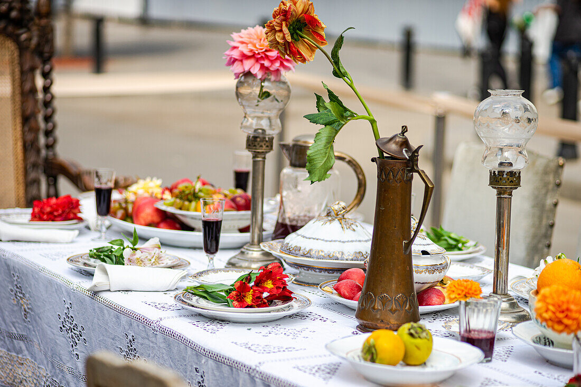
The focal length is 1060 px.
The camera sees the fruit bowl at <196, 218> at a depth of 2435 millimetres.
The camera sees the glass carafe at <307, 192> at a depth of 2388 millimetres.
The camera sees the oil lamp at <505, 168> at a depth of 1913 millimetres.
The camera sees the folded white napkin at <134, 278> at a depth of 2052 millimetres.
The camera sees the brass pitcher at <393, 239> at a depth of 1834 millimetres.
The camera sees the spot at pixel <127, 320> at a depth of 1950 millimetres.
